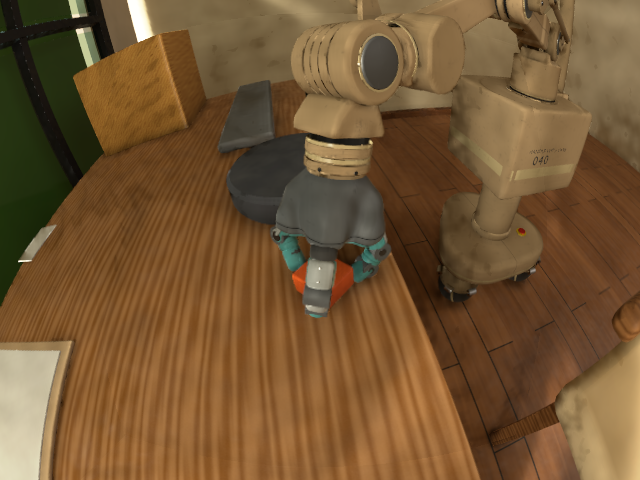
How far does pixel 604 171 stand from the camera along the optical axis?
5.525ft

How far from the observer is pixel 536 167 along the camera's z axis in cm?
64.1

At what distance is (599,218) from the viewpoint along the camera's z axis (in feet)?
4.277

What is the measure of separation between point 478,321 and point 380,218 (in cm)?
103.0

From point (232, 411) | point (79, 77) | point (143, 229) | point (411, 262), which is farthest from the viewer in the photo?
point (411, 262)

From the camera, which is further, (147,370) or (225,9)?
(225,9)

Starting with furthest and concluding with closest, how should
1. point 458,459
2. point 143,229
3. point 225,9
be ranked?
1. point 225,9
2. point 143,229
3. point 458,459

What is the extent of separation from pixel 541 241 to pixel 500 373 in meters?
0.550

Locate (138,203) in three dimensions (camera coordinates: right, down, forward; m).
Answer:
(-0.394, -0.079, 0.539)

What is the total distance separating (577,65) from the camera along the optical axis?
202.7 cm

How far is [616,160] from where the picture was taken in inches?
71.55

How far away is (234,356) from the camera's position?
0.282m

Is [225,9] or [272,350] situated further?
[225,9]

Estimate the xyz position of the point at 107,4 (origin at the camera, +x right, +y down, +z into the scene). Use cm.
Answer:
(-149.3, -165.4, 114.0)

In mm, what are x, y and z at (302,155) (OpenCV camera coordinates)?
(-30, -144, 478)

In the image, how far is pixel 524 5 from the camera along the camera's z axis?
0.275m

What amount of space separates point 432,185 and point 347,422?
1.700 meters

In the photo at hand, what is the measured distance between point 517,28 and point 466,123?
0.386 m

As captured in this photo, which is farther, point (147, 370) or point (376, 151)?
point (376, 151)

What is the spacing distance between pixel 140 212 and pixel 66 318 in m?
0.262

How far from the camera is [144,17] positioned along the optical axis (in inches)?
64.17

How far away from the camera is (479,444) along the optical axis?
0.683 m

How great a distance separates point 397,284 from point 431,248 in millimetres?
1101
